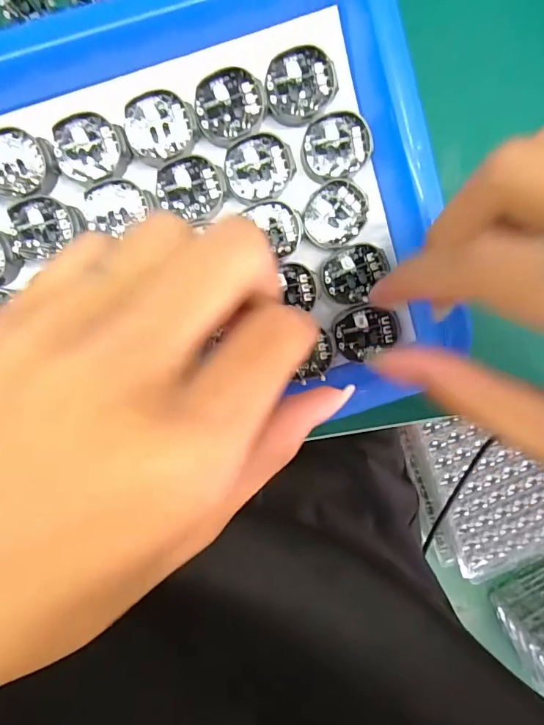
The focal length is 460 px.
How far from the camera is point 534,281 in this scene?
11.2cm

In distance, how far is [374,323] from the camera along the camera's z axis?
0.660ft

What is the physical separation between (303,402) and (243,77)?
0.13m

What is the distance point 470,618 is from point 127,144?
3.912ft

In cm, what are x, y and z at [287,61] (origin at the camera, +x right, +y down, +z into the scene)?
(0.6, -12.1, 18.2)

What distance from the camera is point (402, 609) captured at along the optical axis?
0.22 m

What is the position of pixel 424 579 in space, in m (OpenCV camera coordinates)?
(0.110, 0.157, 0.329)

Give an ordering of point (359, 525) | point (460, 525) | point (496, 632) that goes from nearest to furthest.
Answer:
point (359, 525) → point (460, 525) → point (496, 632)

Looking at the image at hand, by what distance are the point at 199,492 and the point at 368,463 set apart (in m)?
0.26

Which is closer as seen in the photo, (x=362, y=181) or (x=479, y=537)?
(x=362, y=181)

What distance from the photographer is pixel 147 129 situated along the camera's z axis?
18.4 centimetres

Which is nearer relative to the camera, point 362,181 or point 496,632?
point 362,181

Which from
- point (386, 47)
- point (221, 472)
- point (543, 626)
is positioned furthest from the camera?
point (543, 626)

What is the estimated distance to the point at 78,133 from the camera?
0.18m

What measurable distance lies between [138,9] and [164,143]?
1.80 inches

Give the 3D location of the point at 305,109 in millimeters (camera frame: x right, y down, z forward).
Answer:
(14, -104, 186)

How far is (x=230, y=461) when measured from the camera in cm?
10.2

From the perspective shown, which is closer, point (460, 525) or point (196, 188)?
point (196, 188)

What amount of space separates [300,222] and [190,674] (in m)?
0.20

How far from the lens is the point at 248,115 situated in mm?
187

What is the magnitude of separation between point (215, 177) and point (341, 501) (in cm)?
22.9

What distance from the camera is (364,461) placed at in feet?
1.11

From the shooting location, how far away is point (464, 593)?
103.5 centimetres
